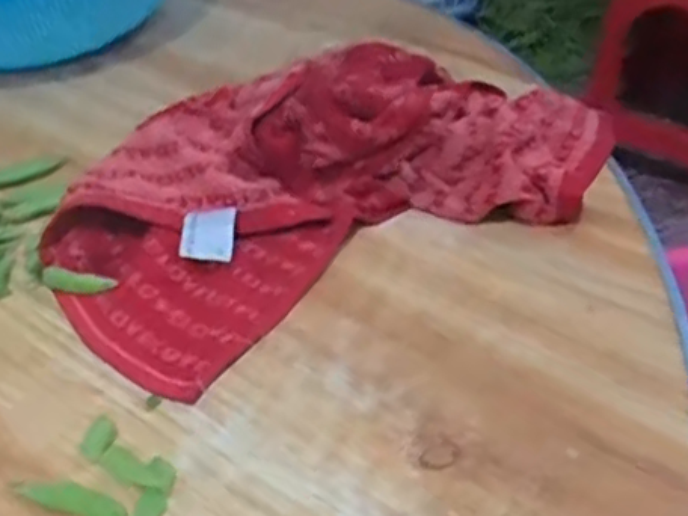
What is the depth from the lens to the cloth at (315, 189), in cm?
49.2
